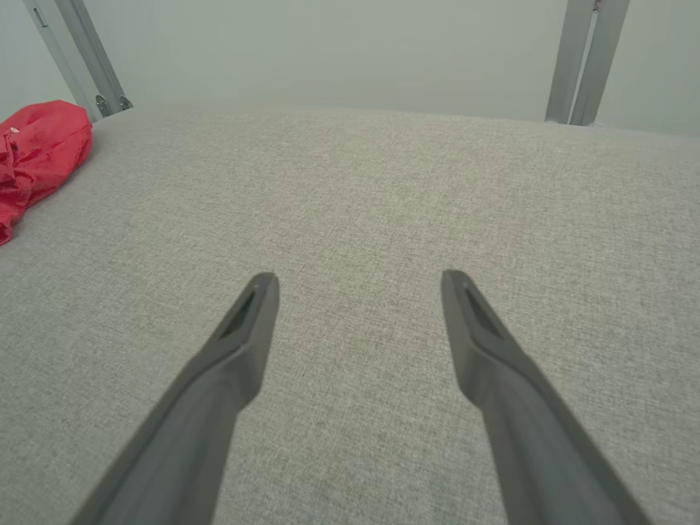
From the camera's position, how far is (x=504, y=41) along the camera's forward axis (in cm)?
60.6

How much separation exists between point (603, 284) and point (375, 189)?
0.533 ft

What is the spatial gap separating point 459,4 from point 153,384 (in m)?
0.647

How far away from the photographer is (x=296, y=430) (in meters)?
0.189

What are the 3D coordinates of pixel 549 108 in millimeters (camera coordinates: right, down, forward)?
(319, -247, 647)

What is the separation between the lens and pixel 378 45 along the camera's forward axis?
0.680 metres

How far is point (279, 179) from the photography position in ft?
1.105

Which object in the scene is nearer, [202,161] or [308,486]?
[308,486]

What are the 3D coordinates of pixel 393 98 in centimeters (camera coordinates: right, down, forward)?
(7.8, -29.7, 73.4)

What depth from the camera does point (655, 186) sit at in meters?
0.285

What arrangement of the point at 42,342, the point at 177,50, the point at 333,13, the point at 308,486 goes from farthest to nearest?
the point at 177,50 > the point at 333,13 > the point at 42,342 > the point at 308,486

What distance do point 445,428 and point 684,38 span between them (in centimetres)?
64.2

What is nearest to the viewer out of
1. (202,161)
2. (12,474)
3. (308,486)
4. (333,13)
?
(308,486)

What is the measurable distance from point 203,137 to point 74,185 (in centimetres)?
13.1

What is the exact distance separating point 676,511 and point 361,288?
16.4 centimetres

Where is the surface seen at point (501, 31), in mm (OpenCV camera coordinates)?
(227, -346, 600)

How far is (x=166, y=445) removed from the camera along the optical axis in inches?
2.49

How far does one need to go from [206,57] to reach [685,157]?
0.836 metres

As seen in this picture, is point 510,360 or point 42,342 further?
point 42,342

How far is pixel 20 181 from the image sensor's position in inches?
13.49

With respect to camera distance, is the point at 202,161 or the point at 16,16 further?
the point at 16,16

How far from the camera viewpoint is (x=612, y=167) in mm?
310

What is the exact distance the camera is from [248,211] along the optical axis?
30.9 cm
